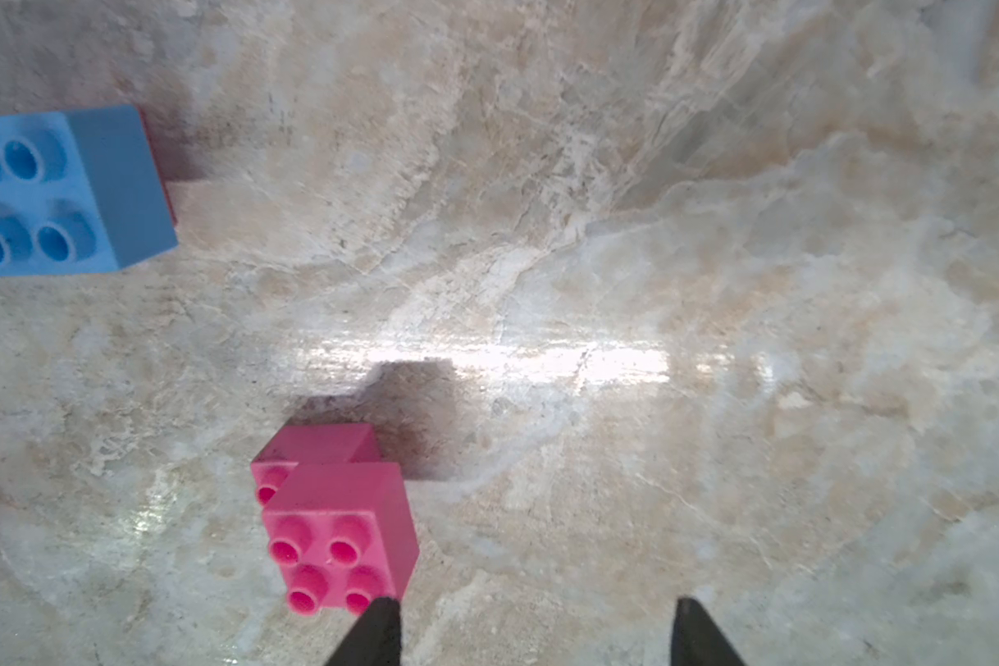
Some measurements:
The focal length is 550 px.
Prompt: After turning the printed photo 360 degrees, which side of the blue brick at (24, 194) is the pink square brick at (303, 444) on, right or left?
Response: Right

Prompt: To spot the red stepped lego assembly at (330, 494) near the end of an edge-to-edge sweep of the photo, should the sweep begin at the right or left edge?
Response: Right

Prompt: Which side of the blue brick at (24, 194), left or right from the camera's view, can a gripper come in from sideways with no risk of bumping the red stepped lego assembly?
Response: Left

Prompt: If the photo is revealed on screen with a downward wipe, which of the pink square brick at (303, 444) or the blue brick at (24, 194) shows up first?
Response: The blue brick

